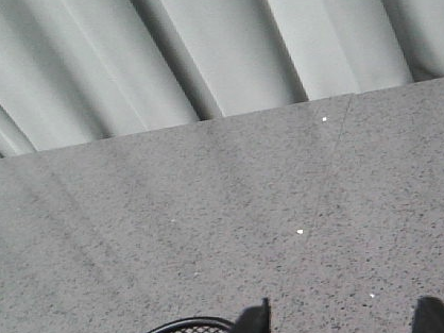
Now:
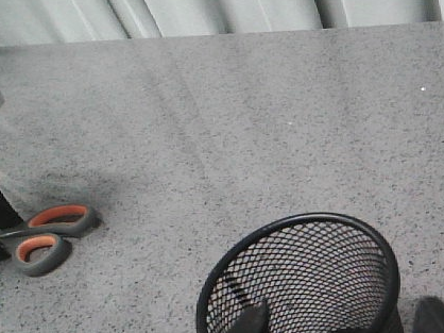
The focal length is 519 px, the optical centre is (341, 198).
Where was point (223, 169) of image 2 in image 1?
[107, 280]
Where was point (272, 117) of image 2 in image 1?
[155, 217]
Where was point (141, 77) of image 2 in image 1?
[16, 196]
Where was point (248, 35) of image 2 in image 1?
[125, 138]
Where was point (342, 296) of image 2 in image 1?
out of view
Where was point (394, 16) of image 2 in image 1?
[263, 101]
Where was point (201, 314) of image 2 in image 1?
out of view
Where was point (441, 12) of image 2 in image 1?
[306, 92]
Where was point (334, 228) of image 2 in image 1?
[202, 332]
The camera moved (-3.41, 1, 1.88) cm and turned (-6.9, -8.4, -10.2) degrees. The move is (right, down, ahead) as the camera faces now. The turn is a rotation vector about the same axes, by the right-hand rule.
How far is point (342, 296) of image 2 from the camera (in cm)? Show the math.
In image 1: out of view, so can't triangulate
Depth by eye ≈ 28.6 cm
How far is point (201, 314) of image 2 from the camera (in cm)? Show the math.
In image 1: out of view, so can't triangulate
Depth by eye ≈ 22.3 cm
